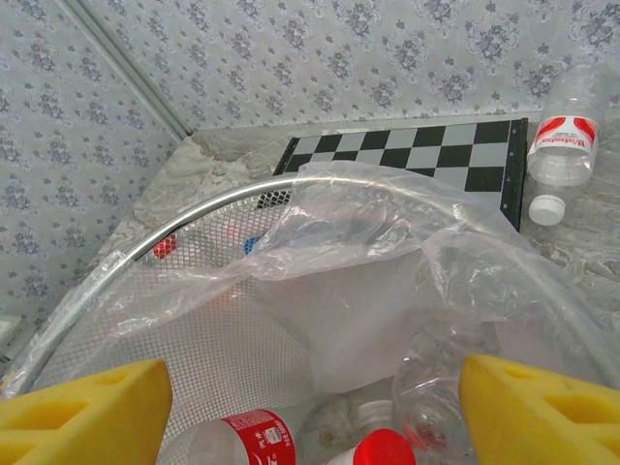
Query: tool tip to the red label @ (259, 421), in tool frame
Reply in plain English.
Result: 3.9 cm left, 17.2 cm down and 12.2 cm forward in the hand's frame.
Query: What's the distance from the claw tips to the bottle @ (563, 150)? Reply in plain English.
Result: That's about 42.5 cm.
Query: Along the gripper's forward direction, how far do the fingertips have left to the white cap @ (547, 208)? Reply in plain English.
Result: The white cap @ (547, 208) is 28.8 cm ahead.
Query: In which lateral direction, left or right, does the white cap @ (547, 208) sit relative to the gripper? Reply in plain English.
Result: Right, that's it.
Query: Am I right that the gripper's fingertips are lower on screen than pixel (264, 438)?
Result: No.
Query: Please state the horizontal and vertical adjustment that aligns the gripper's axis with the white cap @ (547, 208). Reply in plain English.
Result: To line the gripper up with the white cap @ (547, 208) in its own frame, it should move 24.2 cm right and 6.9 cm down.
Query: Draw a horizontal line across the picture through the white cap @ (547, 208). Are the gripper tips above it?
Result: No.
